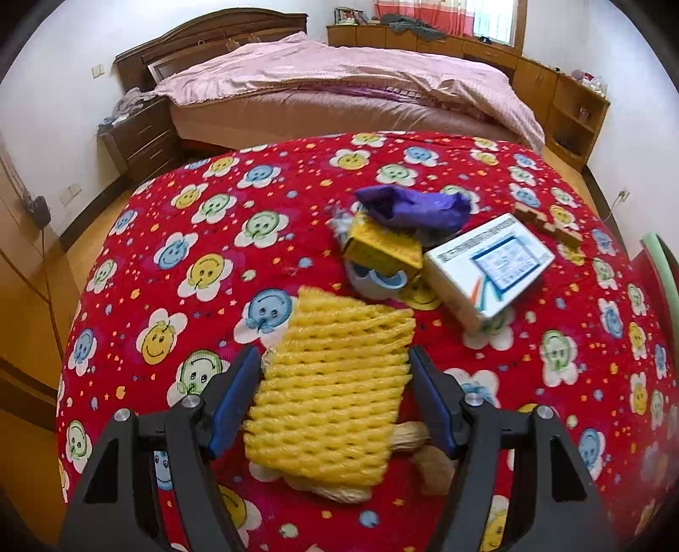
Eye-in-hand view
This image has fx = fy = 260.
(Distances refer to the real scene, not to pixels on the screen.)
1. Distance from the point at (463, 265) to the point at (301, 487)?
The straight-line distance between the point at (301, 487) and the point at (463, 265) is 5.3 inches.
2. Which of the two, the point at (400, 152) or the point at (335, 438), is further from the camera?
Between the point at (335, 438) and the point at (400, 152), the one that lies farther from the camera is the point at (400, 152).
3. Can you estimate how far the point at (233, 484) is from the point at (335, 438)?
The direct distance between the point at (335, 438) and the point at (233, 484) works out to 2.3 inches.
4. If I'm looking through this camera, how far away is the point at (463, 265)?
The camera is separated from the point at (463, 265) by 5.0 inches.
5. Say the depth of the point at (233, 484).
The point at (233, 484) sits 3.4 inches from the camera.
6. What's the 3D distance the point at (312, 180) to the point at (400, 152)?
Taking depth into account, the point at (312, 180) and the point at (400, 152) are 4.0 inches apart.
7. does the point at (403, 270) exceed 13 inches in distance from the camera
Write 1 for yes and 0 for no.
0
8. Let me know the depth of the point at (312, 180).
The point at (312, 180) is at a depth of 8.4 inches.
